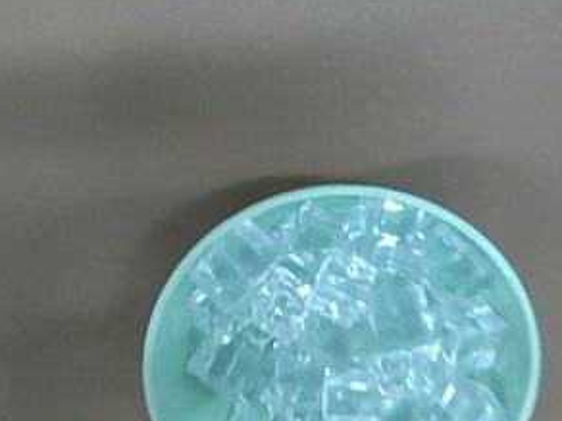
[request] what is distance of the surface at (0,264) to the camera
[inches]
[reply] 11.7
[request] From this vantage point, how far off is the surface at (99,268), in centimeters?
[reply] 29.5
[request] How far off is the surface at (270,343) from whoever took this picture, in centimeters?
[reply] 26.0
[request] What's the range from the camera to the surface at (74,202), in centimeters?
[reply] 28.9
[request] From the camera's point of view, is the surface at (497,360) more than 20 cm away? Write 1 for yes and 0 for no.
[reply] 1
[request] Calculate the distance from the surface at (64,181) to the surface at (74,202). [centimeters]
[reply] 0.9
